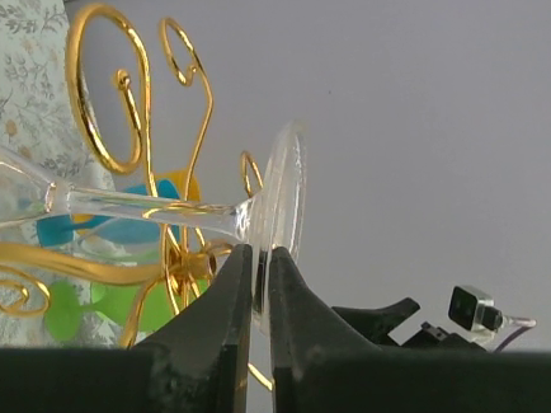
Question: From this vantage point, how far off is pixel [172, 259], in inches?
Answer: The depth is 8.6 in.

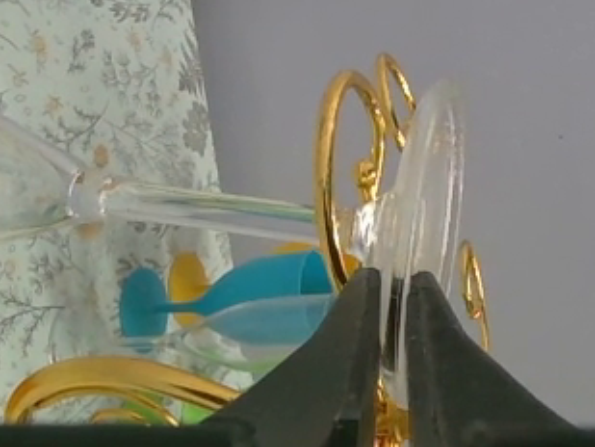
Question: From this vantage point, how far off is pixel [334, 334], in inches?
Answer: The depth is 4.2 in.

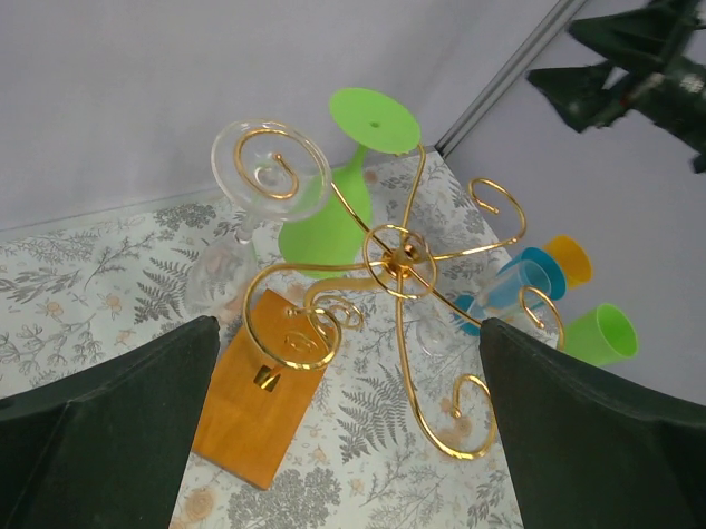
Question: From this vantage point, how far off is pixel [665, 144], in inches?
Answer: The depth is 26.2 in.

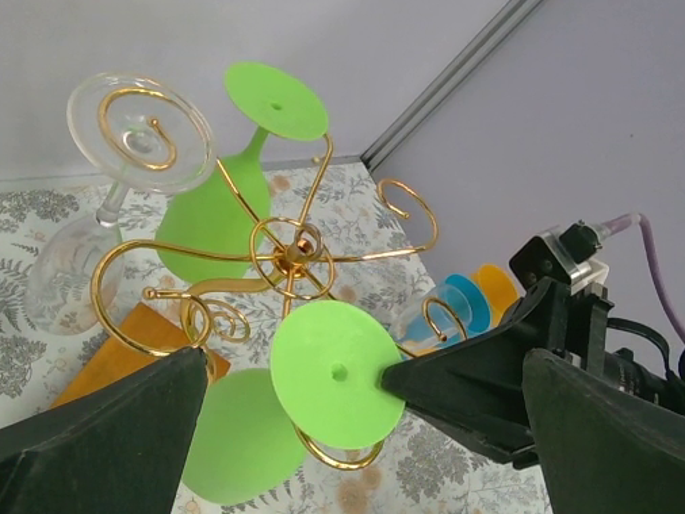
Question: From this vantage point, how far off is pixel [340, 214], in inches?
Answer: The depth is 34.5 in.

